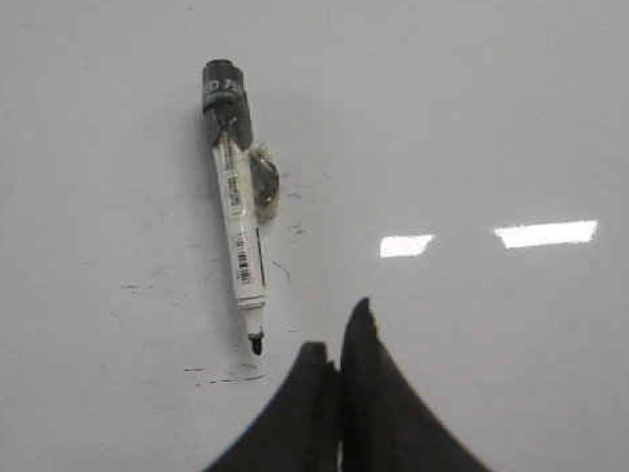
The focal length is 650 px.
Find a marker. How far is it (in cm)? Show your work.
Pixel: (225, 96)
Edge pixels: (220, 61), (253, 351)
Size in pixels = sqrt((253 - 220)**2 + (351 - 61)**2) = 292 px
Physical size ~ 13.6 cm
Distance = focal length * physical size / size in pixels = 650 * 13.6 / 292 = 30.3 cm
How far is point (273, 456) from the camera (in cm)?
7.6
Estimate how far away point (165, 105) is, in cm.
32.6
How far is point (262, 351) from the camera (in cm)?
32.0
